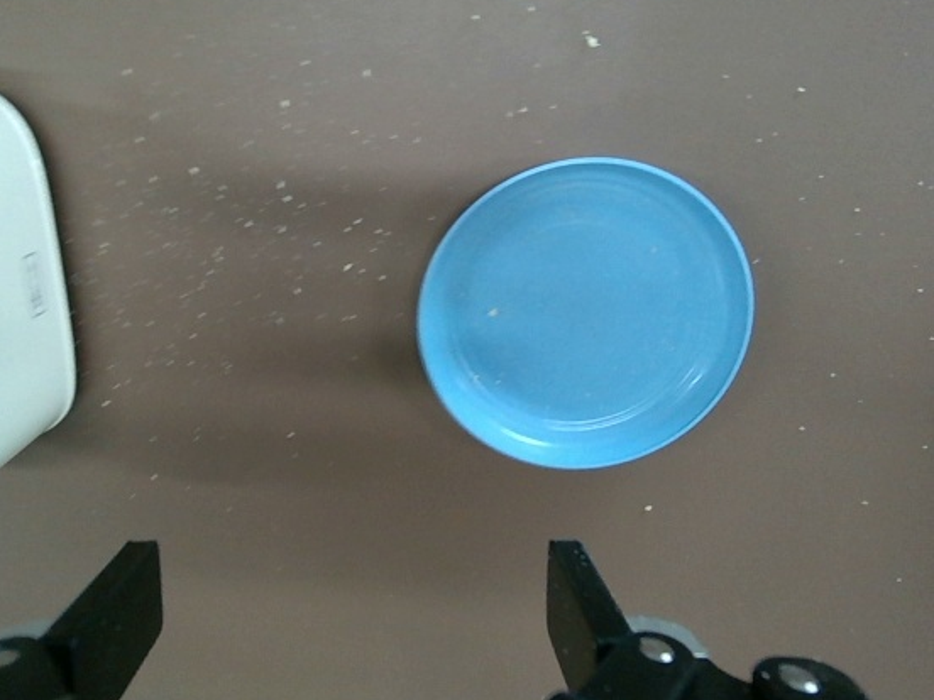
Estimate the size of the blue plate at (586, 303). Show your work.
Physical size ≈ 19.8 cm
Opposite edges: (418, 313), (752, 313)
Size in pixels = 752 − 418 = 334 px
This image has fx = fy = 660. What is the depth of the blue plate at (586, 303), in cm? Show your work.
Depth = focal length × physical size / size in pixels = 660 × 19.8 / 334 = 39.1 cm
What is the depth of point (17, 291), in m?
0.371
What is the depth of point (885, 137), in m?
0.375
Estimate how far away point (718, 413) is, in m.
0.435
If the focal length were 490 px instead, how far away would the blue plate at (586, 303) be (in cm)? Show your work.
Depth = focal length × physical size / size in pixels = 490 × 19.8 / 334 = 29.0 cm
